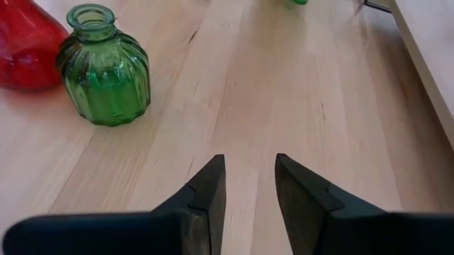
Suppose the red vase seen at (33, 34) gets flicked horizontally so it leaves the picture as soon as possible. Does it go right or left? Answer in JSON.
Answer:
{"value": "left"}
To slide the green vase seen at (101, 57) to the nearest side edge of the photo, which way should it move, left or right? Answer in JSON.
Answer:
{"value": "left"}
